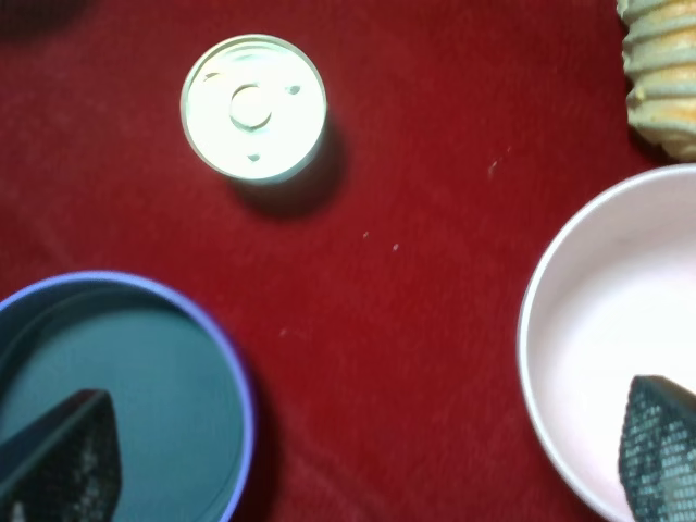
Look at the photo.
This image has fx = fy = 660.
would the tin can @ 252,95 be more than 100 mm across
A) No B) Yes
A
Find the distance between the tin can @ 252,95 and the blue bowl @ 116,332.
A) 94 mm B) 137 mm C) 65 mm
B
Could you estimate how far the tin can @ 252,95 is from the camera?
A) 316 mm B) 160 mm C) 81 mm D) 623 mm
A
